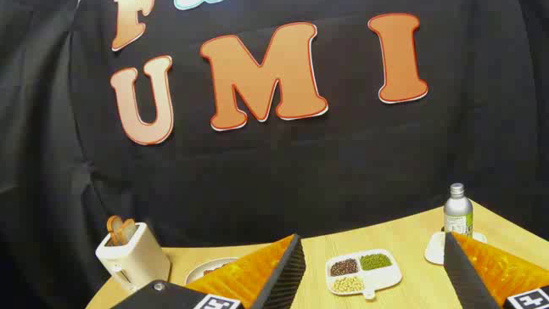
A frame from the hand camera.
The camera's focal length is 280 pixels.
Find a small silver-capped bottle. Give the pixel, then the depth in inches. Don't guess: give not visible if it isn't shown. column 458, row 210, 16.8 inches
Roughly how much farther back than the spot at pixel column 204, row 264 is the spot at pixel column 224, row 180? 7.8 inches
